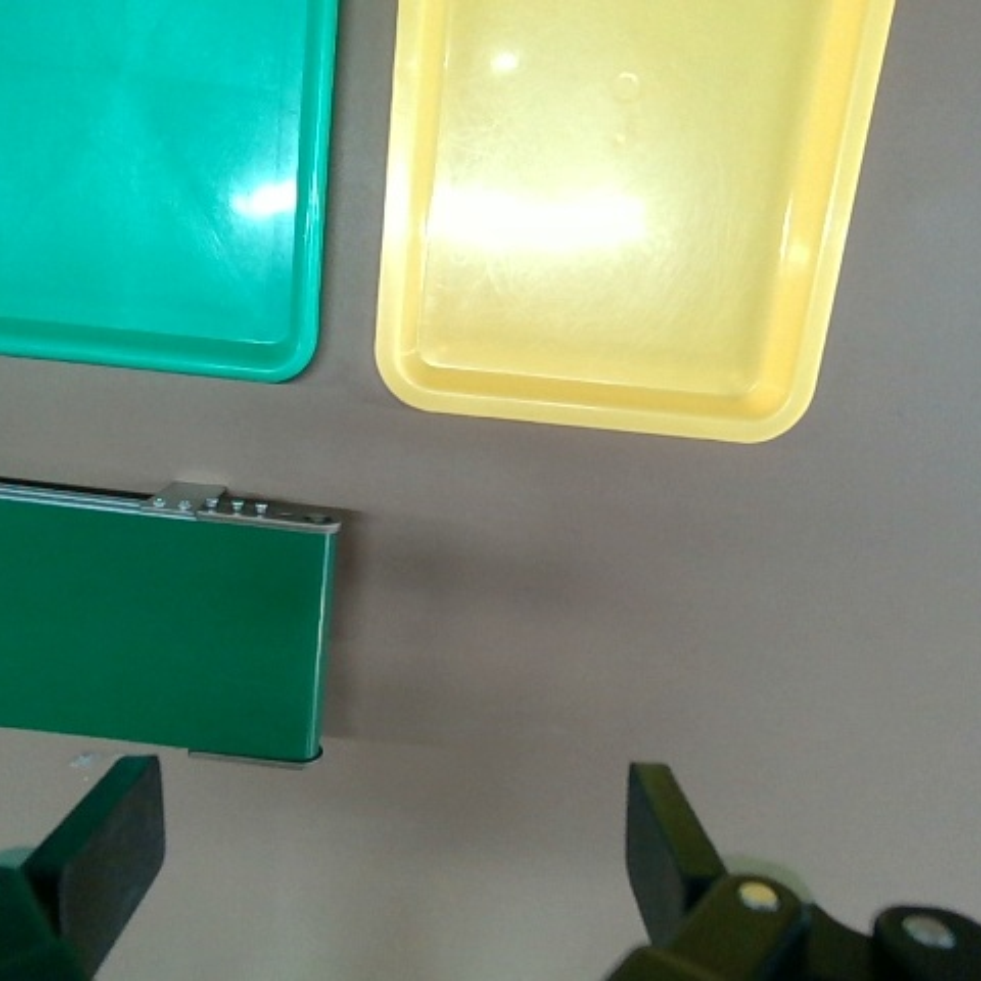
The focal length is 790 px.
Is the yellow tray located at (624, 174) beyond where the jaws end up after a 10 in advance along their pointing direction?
Yes

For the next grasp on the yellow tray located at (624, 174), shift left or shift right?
right

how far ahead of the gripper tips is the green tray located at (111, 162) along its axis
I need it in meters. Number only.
0.339

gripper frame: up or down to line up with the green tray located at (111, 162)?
up

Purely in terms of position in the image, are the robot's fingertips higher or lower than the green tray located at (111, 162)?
Lower

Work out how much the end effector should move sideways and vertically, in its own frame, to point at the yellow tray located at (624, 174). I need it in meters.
right by 0.115, up by 0.213

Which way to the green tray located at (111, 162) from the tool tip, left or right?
left

